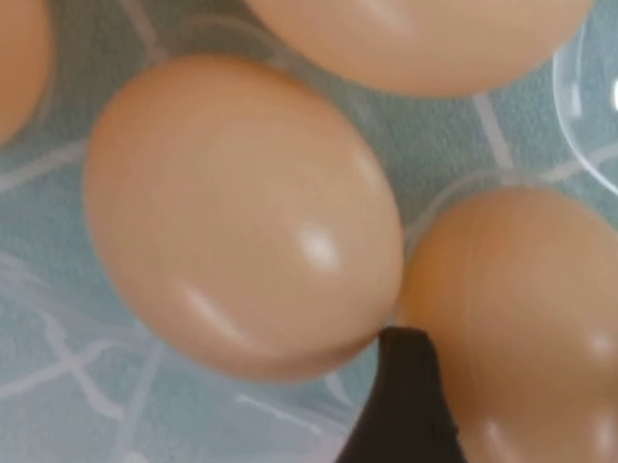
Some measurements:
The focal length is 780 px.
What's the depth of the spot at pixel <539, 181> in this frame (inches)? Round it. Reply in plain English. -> Somewhere near 6 inches.
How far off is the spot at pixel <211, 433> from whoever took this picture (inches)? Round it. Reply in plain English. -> Somewhere near 7 inches.
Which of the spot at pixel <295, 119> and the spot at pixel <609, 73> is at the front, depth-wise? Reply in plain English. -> The closer one is the spot at pixel <295, 119>.
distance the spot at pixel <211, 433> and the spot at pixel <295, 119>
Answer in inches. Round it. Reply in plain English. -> Roughly 4 inches.
